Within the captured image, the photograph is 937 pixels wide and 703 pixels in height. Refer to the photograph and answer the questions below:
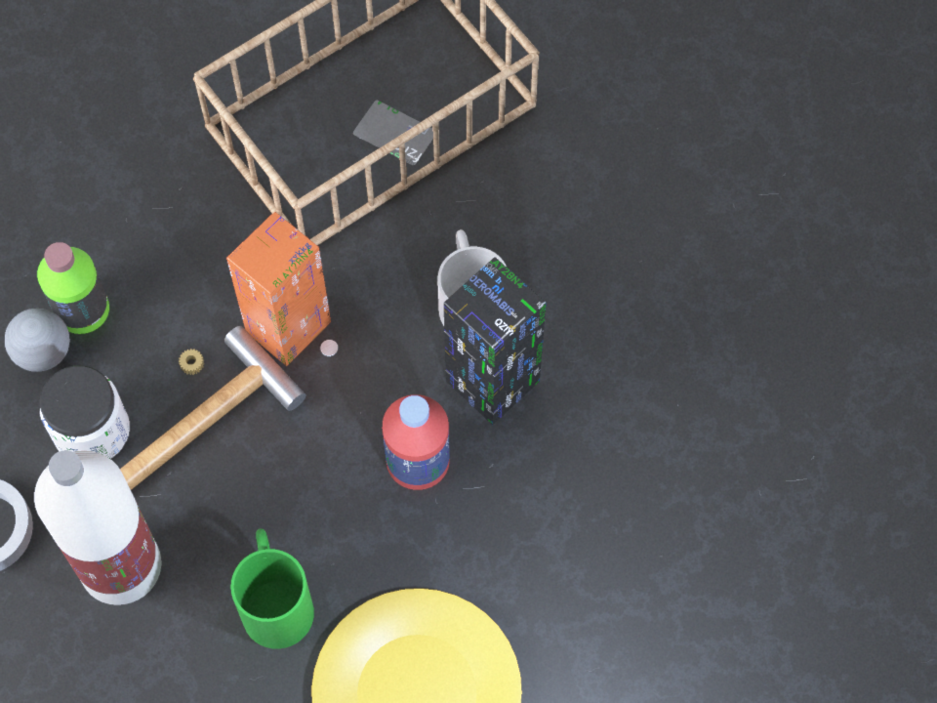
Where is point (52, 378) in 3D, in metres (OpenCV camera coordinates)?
(-0.443, 0.029, 2.071)

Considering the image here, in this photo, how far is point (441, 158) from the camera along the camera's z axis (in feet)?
7.452

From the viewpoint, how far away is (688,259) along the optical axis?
2.232 m

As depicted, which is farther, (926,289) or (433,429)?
(926,289)

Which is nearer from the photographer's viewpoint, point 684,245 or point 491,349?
point 491,349

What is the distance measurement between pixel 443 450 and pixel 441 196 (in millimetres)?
354

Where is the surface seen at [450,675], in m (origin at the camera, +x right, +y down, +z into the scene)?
(-0.019, 0.338, 2.035)

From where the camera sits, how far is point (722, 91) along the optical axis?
232.0 centimetres

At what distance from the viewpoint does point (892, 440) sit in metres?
2.143

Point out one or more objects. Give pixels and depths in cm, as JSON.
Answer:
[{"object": "gear", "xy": [189, 356], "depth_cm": 217.6}]

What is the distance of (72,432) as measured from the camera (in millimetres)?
2048

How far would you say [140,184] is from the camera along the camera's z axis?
227.2cm

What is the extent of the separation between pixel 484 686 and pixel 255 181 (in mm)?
645

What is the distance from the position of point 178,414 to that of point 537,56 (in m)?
0.571

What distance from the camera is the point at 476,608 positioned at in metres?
2.050

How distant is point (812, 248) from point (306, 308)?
0.589 m

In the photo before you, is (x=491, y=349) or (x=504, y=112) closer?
(x=491, y=349)

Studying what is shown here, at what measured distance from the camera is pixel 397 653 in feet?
6.707
